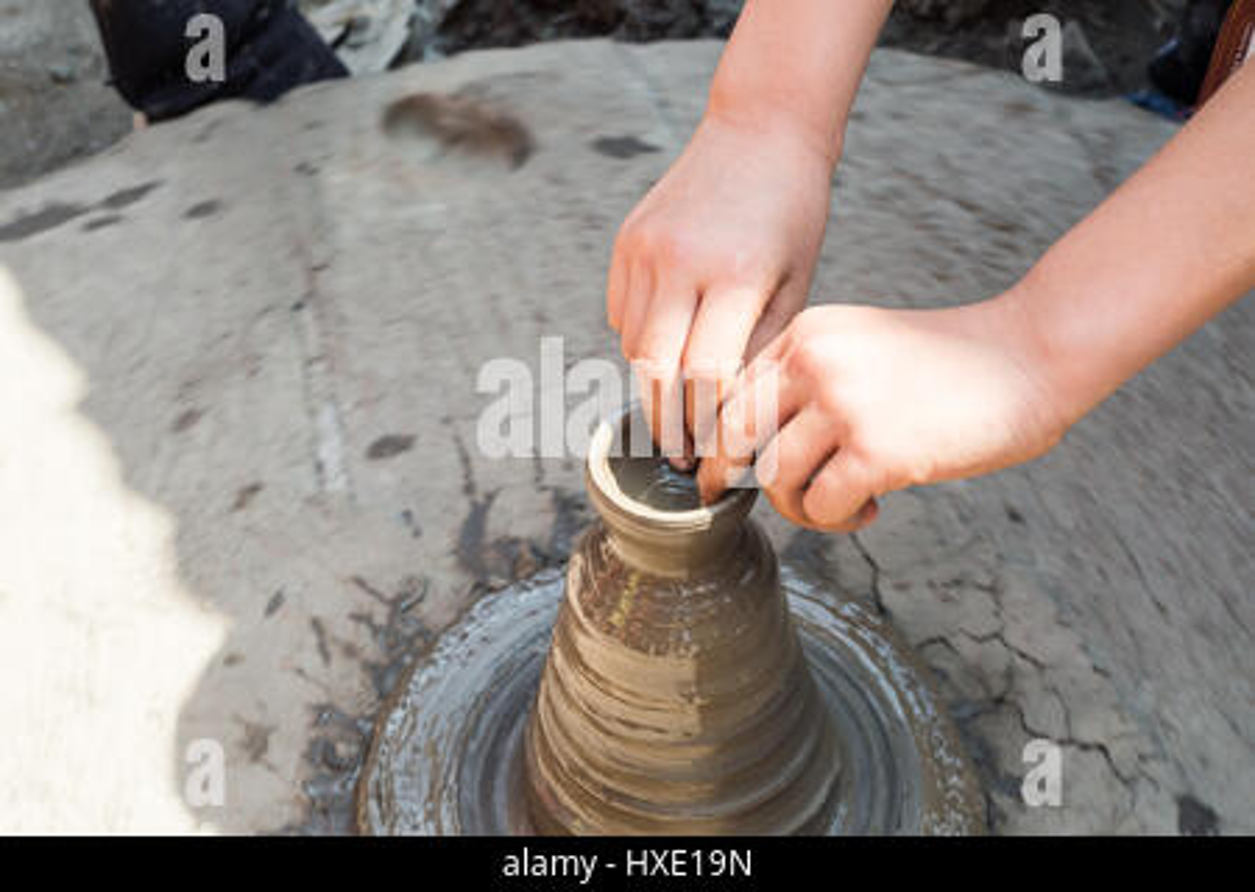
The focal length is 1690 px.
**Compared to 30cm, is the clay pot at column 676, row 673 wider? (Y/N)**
N

